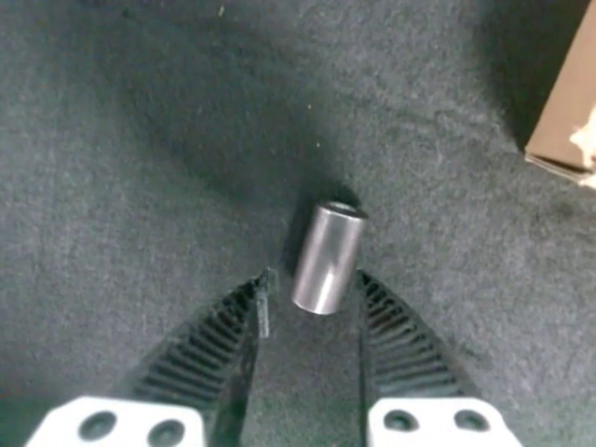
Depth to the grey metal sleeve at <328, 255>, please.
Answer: ~13.4 centimetres
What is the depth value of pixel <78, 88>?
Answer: ~14.5 centimetres
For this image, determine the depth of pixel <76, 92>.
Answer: ~14.5 centimetres
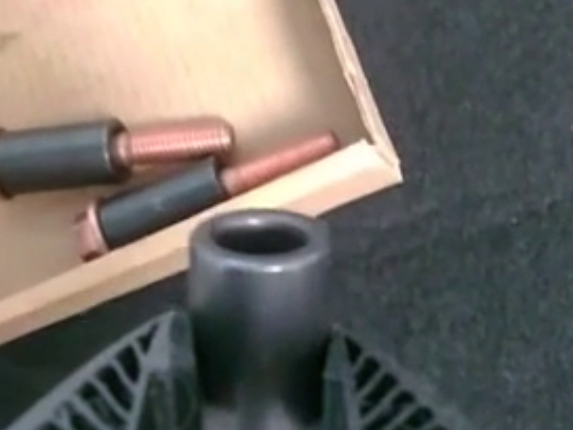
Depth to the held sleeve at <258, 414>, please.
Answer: ~12.7 centimetres
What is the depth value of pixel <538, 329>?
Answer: ~23.7 centimetres
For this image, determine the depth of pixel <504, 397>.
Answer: ~23.7 centimetres
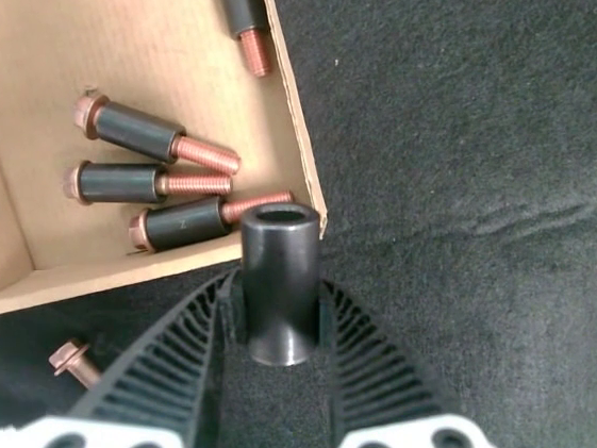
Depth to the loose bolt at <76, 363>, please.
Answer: ~24.6 centimetres
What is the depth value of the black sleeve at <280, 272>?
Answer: ~11.8 centimetres
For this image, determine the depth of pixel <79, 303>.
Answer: ~24.5 centimetres
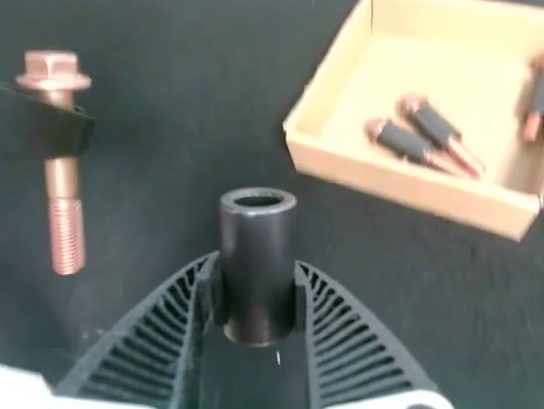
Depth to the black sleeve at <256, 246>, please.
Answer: ~11.3 centimetres
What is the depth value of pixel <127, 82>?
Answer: ~41.9 centimetres
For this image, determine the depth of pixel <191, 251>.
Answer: ~31.6 centimetres
